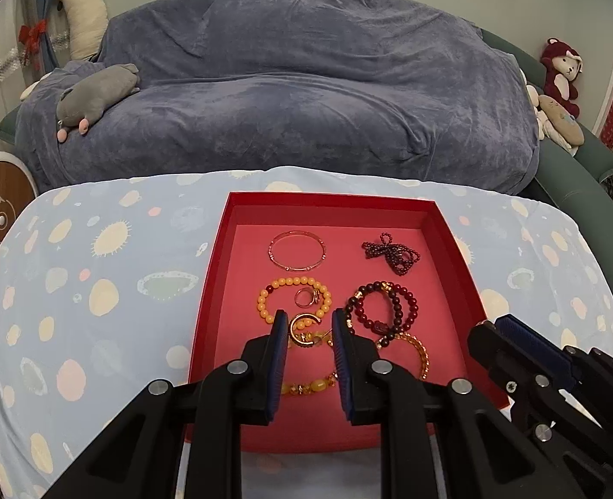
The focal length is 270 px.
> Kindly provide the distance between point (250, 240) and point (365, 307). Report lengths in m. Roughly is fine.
0.15 m.
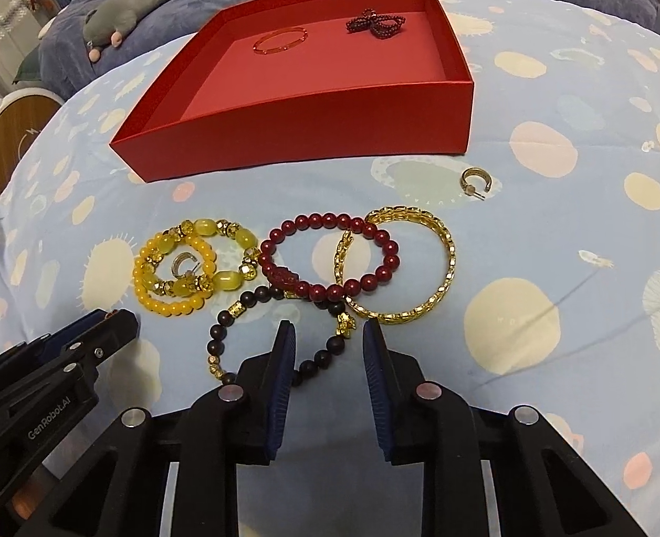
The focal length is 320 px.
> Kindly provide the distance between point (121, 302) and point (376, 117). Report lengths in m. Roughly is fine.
0.19 m.
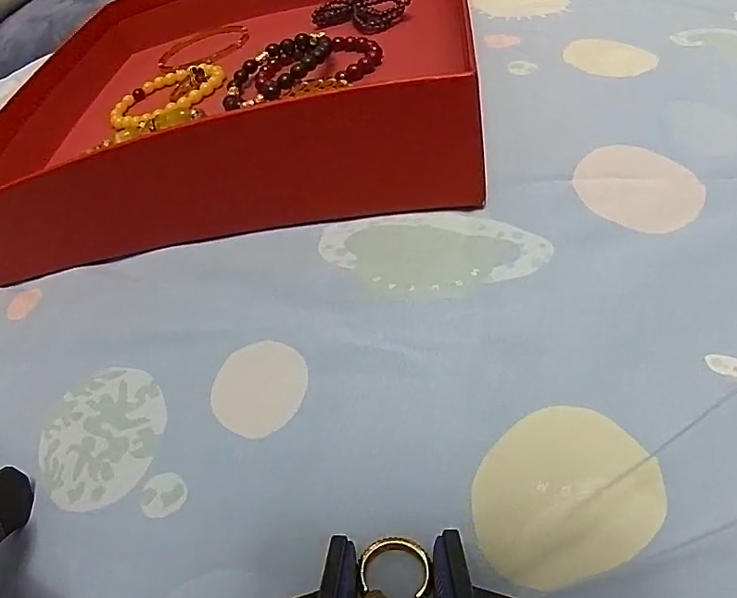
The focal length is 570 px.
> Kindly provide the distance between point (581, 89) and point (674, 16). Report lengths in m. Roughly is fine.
0.13 m.
